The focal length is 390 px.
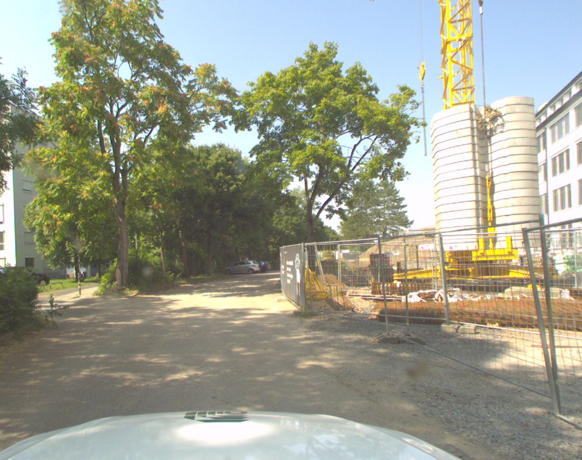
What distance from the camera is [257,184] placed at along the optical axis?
18441mm

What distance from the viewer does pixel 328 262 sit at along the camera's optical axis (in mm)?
24560

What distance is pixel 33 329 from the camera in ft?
25.3

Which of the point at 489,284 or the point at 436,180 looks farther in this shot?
the point at 489,284

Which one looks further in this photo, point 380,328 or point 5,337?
point 380,328

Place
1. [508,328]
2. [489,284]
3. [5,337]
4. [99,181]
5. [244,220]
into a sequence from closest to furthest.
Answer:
[5,337] < [508,328] < [99,181] < [489,284] < [244,220]

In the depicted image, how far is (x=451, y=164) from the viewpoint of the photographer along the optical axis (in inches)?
606

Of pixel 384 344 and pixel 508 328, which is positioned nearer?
pixel 384 344

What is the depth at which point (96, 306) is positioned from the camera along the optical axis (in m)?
12.6

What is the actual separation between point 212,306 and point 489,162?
10.9 m

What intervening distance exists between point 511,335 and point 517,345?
2.66 ft

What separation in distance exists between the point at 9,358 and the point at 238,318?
5620mm

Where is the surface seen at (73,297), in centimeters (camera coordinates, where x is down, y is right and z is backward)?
(295, -979, -1558)

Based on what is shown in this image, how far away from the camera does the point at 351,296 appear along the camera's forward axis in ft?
47.5

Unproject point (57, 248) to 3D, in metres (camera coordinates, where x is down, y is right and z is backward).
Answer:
(1.36, -18.96, -28.21)

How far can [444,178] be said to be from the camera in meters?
15.5

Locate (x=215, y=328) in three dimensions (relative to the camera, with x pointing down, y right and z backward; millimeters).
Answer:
(2224, -1739, -8474)

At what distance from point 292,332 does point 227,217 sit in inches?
844

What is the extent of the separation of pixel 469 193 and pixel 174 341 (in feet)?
39.0

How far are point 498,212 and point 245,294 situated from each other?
379 inches

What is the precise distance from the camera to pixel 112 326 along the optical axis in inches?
339

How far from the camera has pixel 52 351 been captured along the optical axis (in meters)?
5.83

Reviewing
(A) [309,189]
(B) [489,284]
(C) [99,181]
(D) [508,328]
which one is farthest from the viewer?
(A) [309,189]
